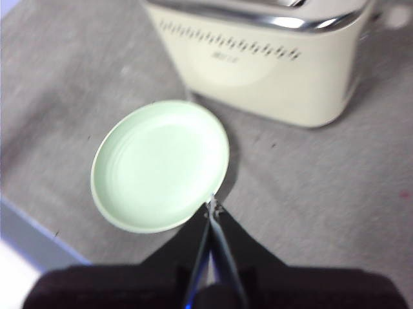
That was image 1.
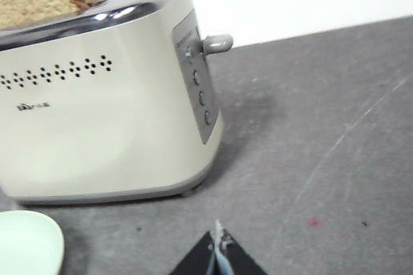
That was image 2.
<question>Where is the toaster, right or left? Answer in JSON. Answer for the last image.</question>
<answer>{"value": "left"}</answer>
